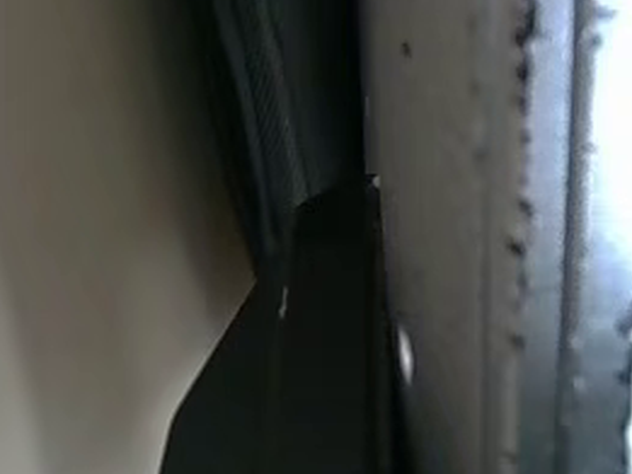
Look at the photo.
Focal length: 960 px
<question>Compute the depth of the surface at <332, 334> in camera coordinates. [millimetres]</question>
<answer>69 mm</answer>
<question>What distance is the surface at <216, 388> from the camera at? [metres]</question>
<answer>0.068 m</answer>
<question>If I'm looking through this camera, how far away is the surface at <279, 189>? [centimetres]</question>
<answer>9.9 cm</answer>
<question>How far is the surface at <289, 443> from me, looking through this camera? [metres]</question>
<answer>0.064 m</answer>
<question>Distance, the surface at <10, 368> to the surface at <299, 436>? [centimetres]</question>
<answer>3.9 cm</answer>
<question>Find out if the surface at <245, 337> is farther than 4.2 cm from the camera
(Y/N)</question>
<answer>Y</answer>
